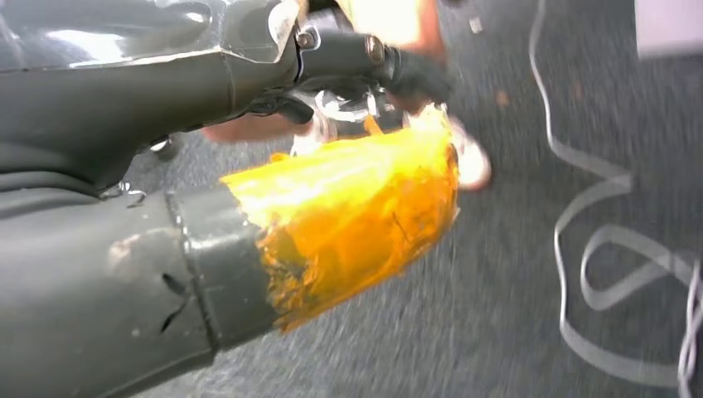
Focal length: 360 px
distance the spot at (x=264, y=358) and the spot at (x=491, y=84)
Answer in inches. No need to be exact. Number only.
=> 27
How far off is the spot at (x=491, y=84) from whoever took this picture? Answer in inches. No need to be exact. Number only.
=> 28
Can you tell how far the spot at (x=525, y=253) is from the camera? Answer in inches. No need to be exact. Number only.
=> 23
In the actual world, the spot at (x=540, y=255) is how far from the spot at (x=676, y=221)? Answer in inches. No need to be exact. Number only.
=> 8
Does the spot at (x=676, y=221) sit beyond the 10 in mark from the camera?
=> yes
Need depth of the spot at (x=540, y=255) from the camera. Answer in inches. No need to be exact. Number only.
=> 23
